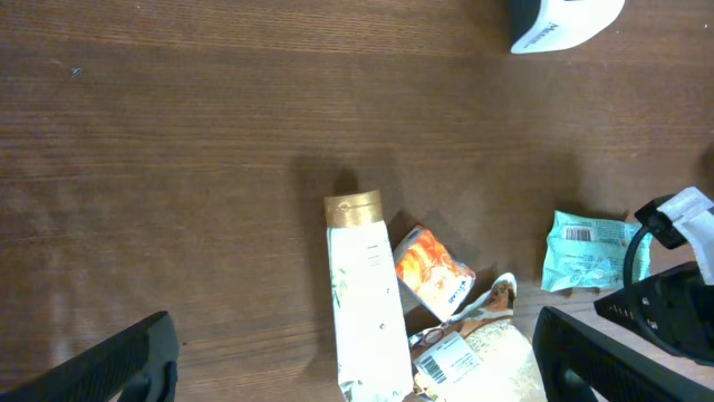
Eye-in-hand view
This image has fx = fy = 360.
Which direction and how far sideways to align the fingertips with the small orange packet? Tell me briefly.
Maybe 7 cm to the right.

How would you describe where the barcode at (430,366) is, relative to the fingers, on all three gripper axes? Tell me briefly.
The fingertips need to go 6 cm to the right, 20 cm down and 15 cm forward.

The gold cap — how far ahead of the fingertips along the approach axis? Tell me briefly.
Looks like 18 cm.

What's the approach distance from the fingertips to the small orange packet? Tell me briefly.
19 cm along the approach axis.

